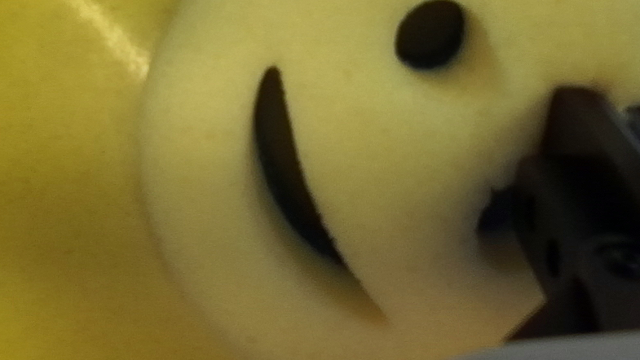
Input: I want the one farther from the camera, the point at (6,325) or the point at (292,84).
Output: The point at (6,325)
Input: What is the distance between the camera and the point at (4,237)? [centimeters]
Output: Roughly 20.3 cm
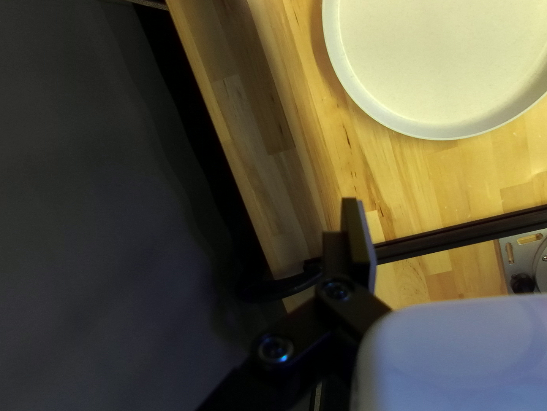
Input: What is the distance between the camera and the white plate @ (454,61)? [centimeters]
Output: Roughly 40.4 cm
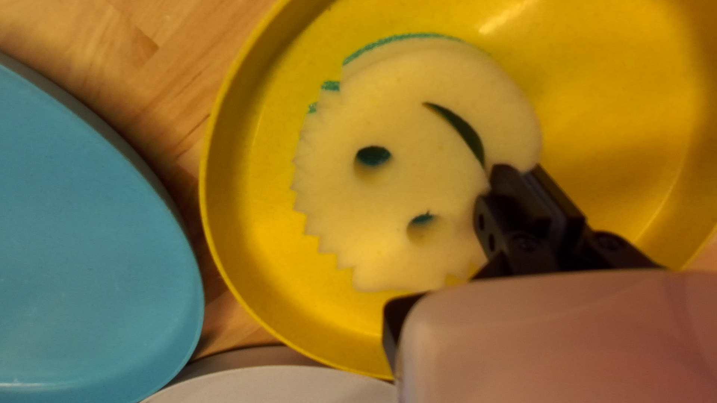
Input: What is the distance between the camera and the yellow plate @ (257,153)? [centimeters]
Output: Roughly 18.3 cm
